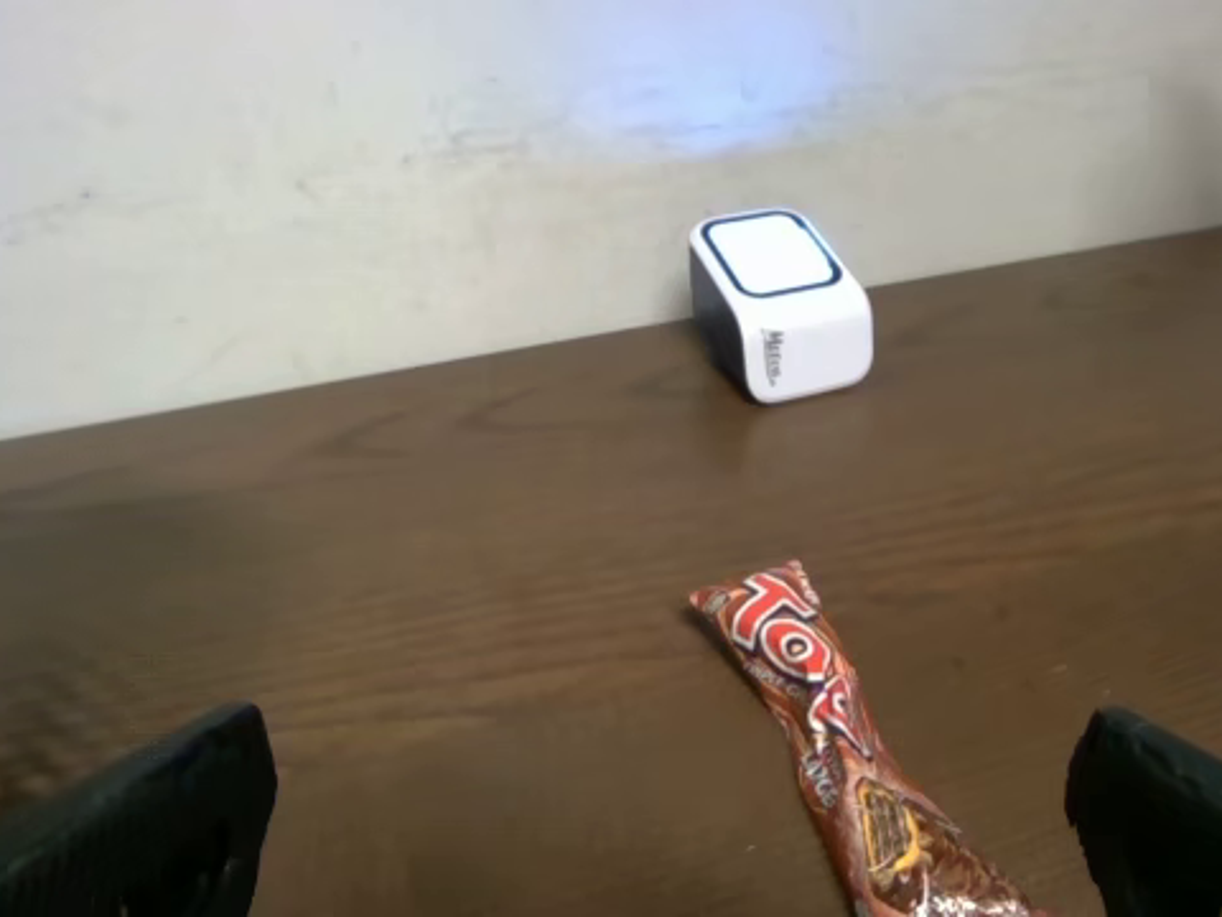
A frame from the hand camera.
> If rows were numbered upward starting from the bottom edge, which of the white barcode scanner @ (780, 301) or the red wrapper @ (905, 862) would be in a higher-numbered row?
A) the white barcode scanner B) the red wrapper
A
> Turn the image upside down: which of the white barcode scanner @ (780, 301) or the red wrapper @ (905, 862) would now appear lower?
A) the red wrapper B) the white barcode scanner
B
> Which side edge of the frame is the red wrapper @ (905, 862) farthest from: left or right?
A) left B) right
A
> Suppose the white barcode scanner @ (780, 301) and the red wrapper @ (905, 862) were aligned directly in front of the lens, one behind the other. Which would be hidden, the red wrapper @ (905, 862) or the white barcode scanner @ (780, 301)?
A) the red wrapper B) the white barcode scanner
B
